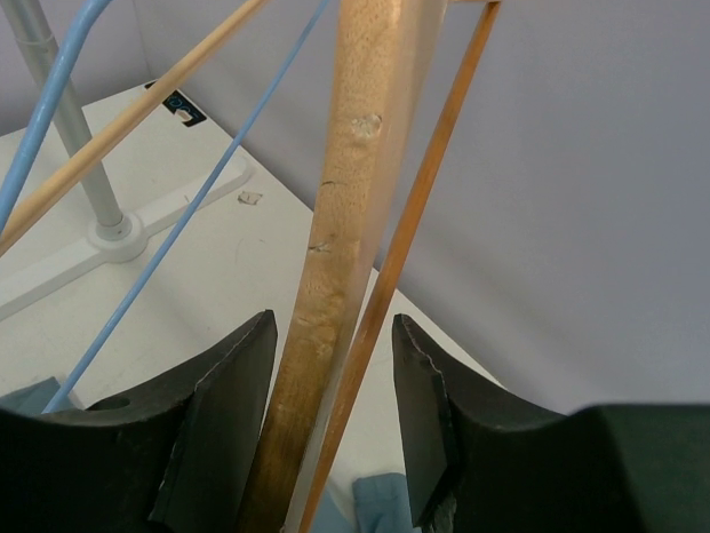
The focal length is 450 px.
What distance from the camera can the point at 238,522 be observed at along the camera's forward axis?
0.098 metres

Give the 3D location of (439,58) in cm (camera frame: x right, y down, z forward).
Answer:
(6.9, -16.8, 36.3)

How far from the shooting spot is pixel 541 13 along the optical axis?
0.965ft

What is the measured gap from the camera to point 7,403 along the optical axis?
39.9 centimetres

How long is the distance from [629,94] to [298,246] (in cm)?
37.9

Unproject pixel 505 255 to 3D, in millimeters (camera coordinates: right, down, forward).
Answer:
(143, -10, 425)

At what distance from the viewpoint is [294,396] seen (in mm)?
93

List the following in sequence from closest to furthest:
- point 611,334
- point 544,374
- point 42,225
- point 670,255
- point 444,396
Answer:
point 444,396 < point 670,255 < point 611,334 < point 544,374 < point 42,225

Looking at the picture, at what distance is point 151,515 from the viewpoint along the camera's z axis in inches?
2.56

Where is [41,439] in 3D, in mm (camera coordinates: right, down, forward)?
(-31, 17, 43)

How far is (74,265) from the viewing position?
47.0cm

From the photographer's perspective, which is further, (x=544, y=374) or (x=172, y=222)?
(x=172, y=222)

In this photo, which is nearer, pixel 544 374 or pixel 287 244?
pixel 544 374

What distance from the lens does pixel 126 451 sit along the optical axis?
5.3 cm

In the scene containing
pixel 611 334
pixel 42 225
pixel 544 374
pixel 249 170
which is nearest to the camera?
pixel 611 334

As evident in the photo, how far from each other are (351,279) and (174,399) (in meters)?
0.039

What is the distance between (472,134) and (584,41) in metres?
0.111

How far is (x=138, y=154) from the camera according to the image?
1.938ft

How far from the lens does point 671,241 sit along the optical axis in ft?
1.025

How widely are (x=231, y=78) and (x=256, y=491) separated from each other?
0.582m

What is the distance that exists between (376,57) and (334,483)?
1.370 feet

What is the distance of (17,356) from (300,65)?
40.9 cm

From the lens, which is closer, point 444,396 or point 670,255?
point 444,396
